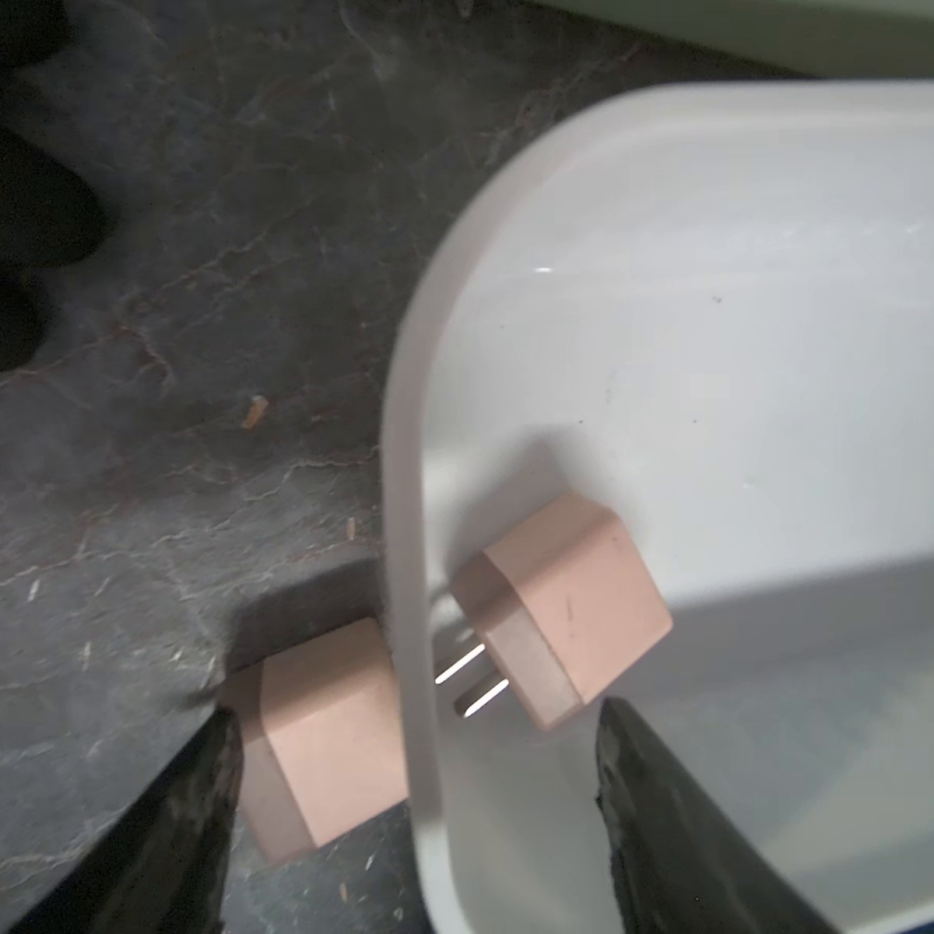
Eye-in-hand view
1. A hand reaching in from which edge of the photo is less likely to knock the pinkish-tan plug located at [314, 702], left or right?
right
2. To bring the pinkish-tan plug to the middle of the view, should the viewport pan right or left?
left
